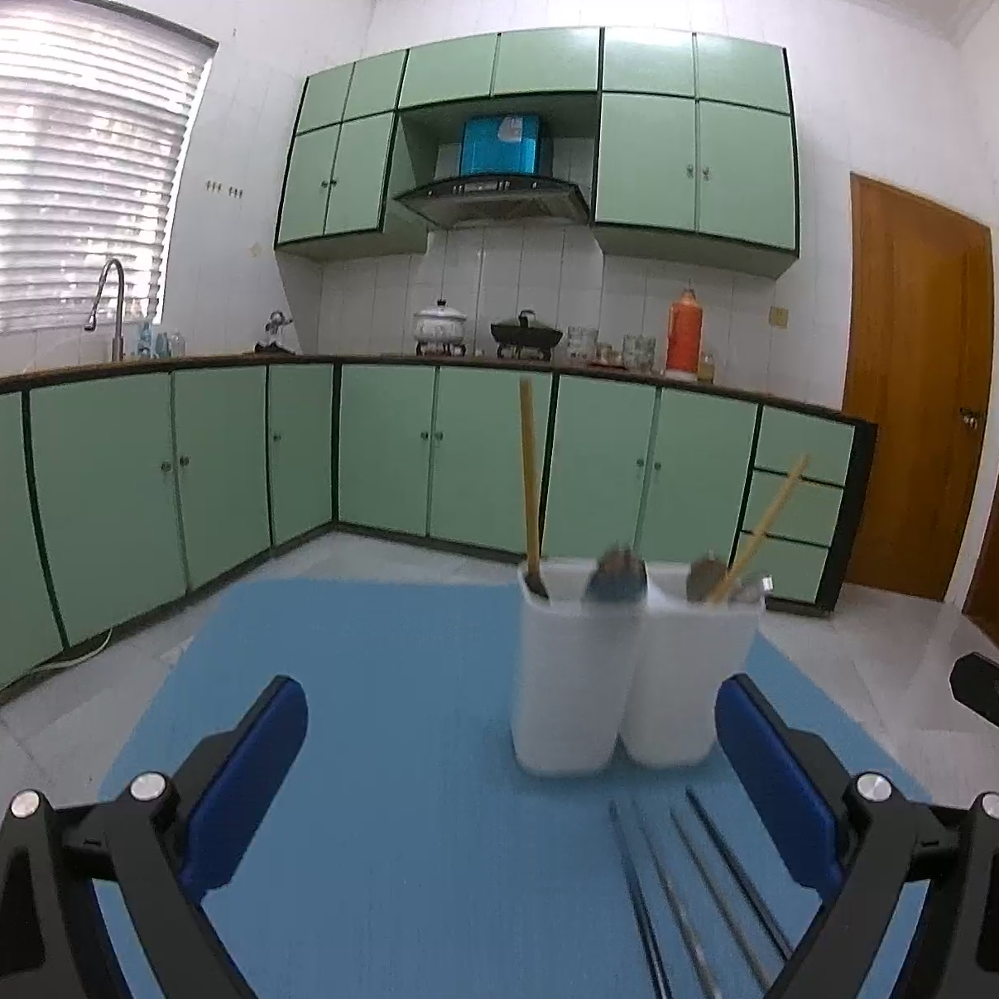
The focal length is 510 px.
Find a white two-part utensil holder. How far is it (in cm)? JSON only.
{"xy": [579, 648], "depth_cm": 26.7}
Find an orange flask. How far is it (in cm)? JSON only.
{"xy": [684, 311], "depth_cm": 158.6}
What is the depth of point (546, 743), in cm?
29.2
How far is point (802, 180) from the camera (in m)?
1.61
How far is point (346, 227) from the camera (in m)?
1.87
